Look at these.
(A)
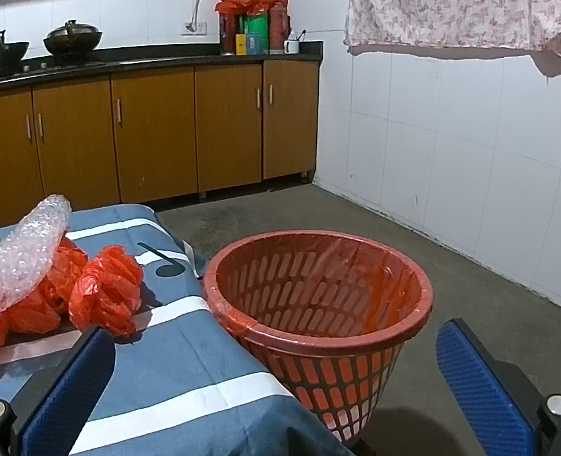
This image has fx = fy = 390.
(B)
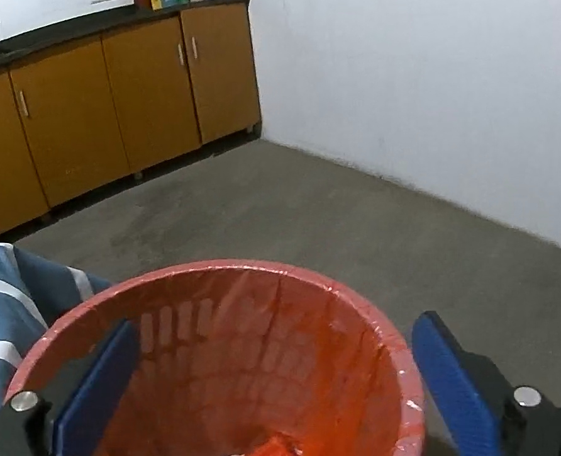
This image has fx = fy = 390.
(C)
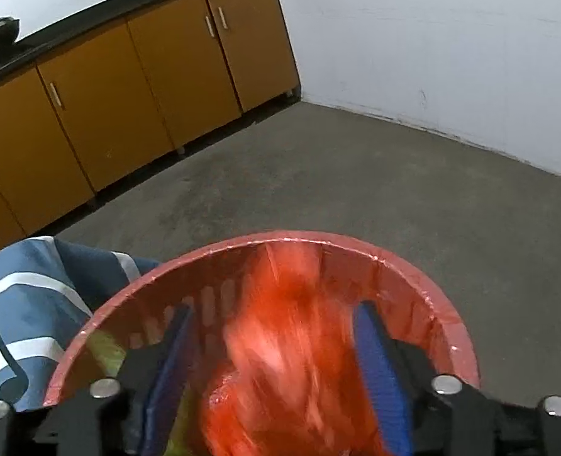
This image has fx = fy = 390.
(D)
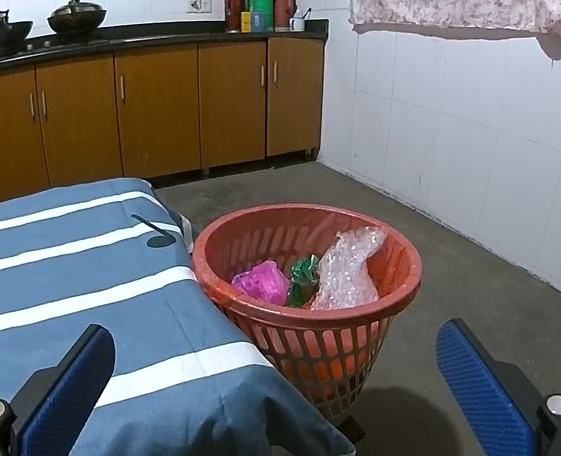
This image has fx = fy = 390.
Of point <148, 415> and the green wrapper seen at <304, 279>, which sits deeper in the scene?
green wrapper seen at <304, 279>

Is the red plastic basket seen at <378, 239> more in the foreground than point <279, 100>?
Yes

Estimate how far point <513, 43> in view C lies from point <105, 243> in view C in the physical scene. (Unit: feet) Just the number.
5.1

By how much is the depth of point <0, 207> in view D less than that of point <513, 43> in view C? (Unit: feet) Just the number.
1.1

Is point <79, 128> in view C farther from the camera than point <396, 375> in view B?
Yes

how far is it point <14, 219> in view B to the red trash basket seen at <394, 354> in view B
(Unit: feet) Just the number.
5.5

